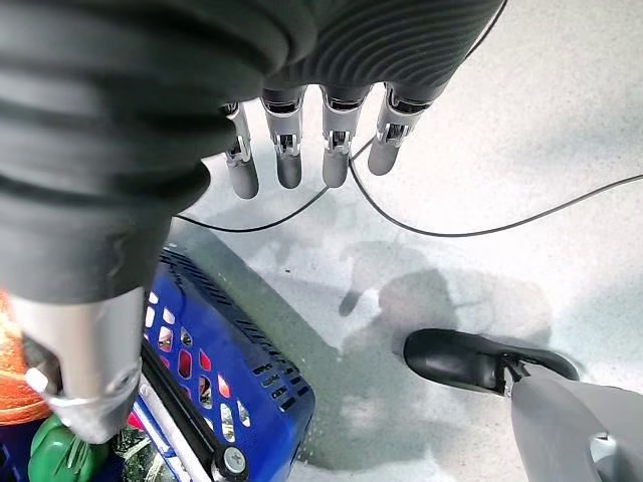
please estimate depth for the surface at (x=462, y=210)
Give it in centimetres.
49.6 cm
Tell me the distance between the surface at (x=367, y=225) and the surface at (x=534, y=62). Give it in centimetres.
35.6 cm
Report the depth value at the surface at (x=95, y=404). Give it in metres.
0.061 m
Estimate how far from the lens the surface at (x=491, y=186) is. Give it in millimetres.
490 mm
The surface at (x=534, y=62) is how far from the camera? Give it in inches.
19.4 in
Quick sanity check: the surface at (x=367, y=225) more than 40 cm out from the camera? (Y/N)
Y
